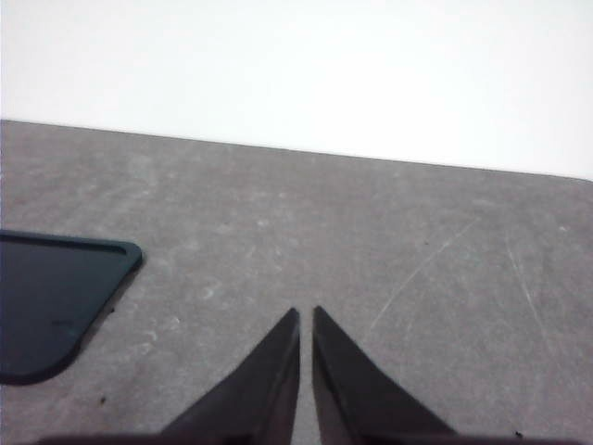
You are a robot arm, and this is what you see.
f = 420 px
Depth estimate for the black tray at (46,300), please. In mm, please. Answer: ~323 mm
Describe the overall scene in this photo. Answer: The photo looks across a mottled grey-brown surface with a plain white background behind it. A dark, flat object with rounded corners and a raised rim is partly in view on the left. Dark gripper fingers reach up from the bottom edge, and the rest of the surface is mostly bare.
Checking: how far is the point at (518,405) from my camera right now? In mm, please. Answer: ~286 mm
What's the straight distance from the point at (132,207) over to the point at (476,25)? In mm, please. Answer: ~566 mm
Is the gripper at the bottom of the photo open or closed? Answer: The gripper looks closed or very nearly closed, with its two fingertips right beside each other.
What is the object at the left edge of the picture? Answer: It looks like a dark tray with rounded corners and a raised rim, partly cut off by the edge of the photo.
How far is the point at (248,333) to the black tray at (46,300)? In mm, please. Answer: ~157 mm
